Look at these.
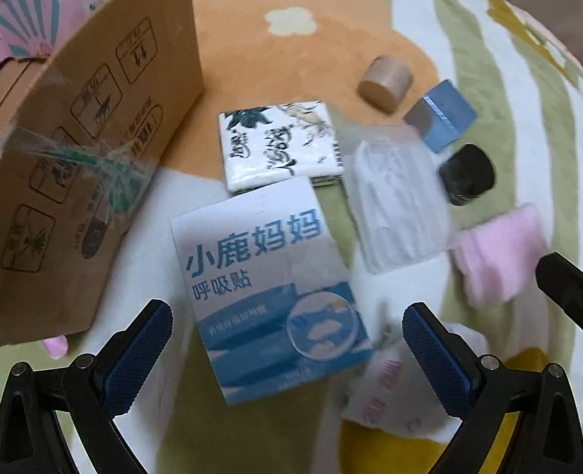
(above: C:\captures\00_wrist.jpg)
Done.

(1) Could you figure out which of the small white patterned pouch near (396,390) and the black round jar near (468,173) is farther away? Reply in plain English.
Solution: The black round jar is the more distant one.
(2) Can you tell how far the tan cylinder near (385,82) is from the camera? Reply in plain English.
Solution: Roughly 6.1 inches.
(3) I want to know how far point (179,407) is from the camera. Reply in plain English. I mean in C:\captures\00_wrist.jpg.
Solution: 4.2 inches, roughly.
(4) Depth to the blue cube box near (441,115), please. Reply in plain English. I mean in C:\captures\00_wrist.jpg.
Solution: 6.0 inches.
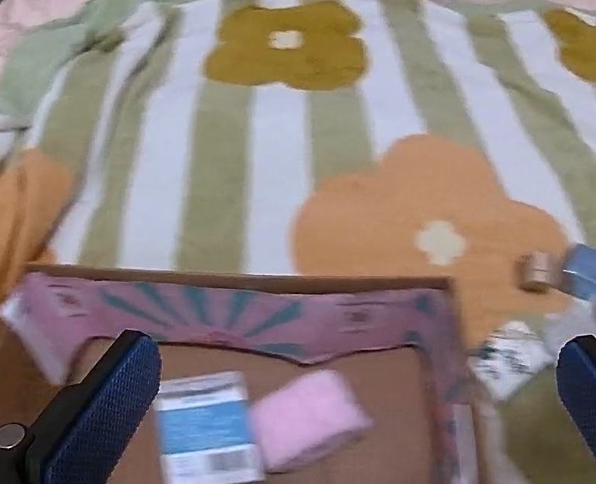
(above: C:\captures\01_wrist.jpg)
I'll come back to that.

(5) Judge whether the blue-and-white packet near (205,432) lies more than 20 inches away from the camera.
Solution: no
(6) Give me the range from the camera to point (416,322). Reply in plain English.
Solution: It's 13.1 inches away.
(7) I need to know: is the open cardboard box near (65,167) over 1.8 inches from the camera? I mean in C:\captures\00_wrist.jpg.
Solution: yes
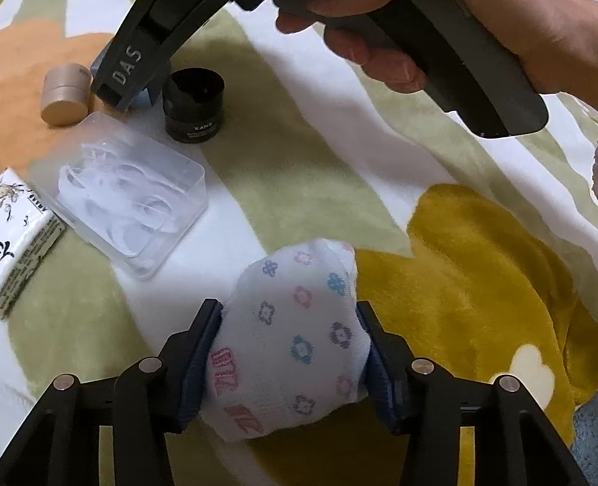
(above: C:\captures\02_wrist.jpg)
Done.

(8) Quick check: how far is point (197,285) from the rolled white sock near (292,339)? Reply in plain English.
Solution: About 2.3 inches.
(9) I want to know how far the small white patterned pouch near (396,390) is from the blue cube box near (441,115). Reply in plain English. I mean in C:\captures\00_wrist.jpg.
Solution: The distance is about 6.5 inches.
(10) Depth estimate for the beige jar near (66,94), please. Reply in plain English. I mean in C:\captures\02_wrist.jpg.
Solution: Looks like 4.8 inches.
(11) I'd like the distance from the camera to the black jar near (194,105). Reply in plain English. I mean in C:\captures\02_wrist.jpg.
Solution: Its depth is about 5.5 inches.
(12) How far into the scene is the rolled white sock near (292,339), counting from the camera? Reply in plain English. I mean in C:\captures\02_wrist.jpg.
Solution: Depth: 3.5 inches.
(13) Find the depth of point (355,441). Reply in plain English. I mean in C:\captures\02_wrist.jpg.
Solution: The depth is 3.7 inches.
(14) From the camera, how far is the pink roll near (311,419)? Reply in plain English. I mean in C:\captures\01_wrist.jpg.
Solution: 12.2 inches, roughly.
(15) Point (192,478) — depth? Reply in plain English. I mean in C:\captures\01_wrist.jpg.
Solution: Looks like 11.7 inches.
